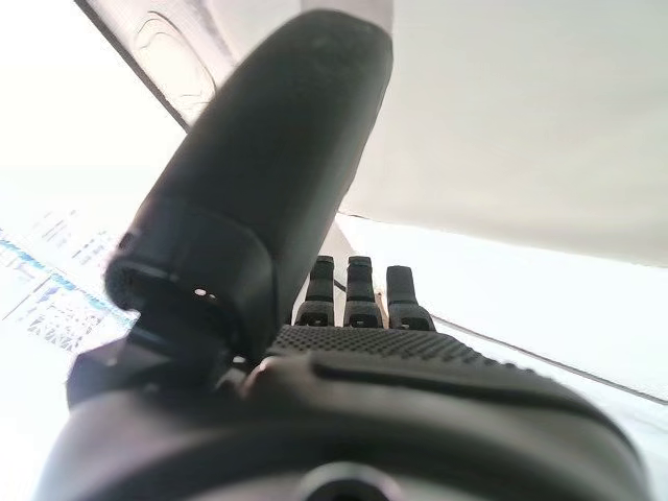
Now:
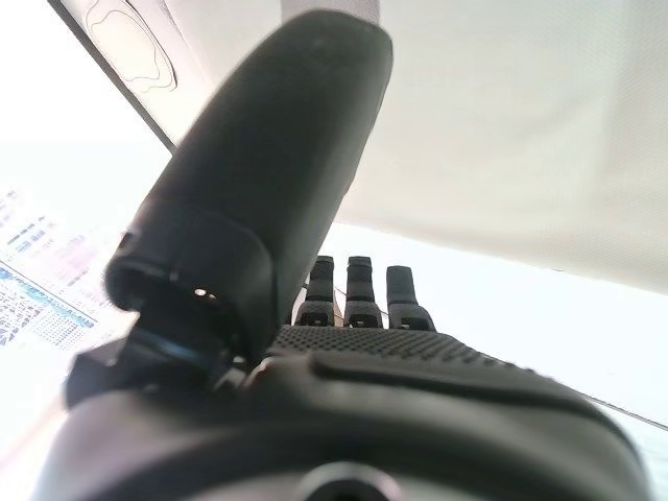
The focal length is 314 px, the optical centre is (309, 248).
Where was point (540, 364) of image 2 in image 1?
[623, 375]
